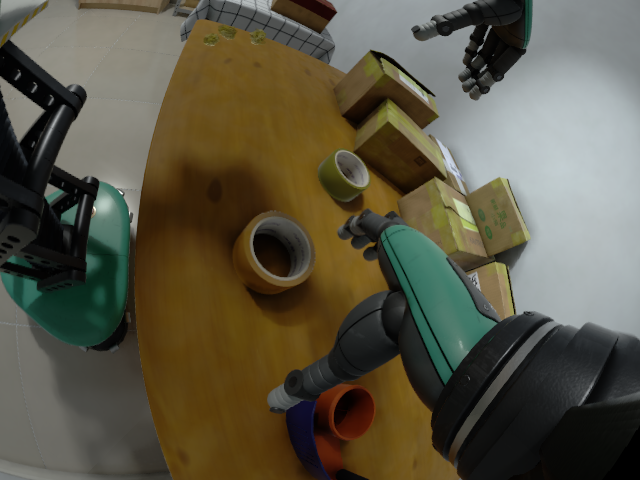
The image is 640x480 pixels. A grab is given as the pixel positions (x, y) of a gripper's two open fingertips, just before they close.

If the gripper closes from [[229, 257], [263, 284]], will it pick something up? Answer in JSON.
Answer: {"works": false, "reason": "finger_hits_object"}

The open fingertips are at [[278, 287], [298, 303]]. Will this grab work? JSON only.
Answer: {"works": false, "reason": "finger_hits_object"}

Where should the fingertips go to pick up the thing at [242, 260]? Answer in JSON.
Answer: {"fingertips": [[244, 219], [259, 240]]}

